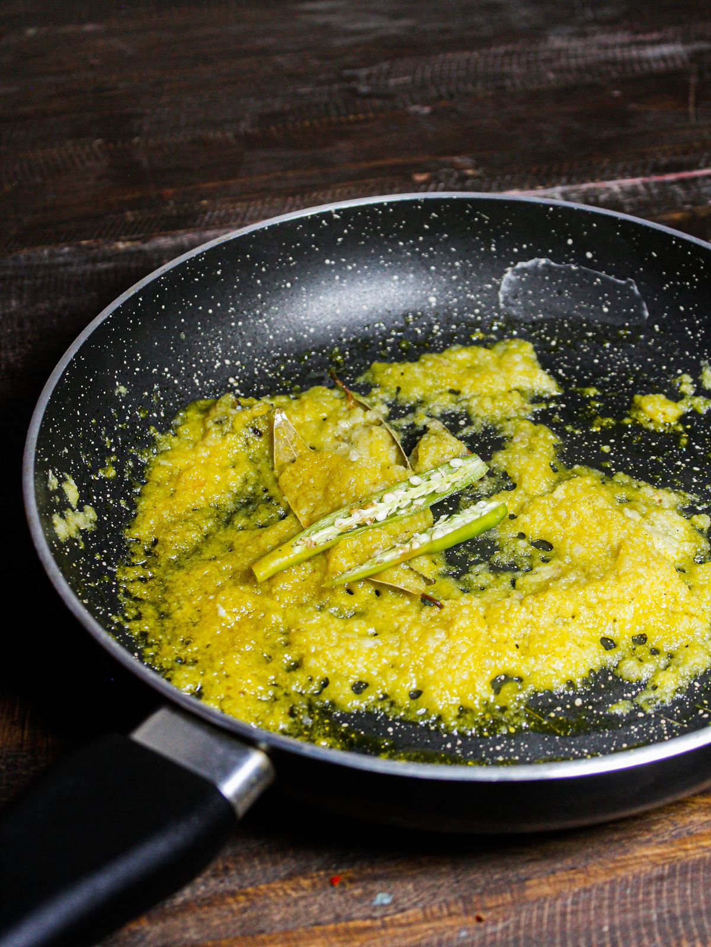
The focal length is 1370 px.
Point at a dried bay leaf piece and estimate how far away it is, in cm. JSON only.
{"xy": [374, 414], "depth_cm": 43.6}
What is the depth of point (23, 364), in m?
0.466
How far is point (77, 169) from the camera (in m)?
0.555
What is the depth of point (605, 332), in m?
0.470
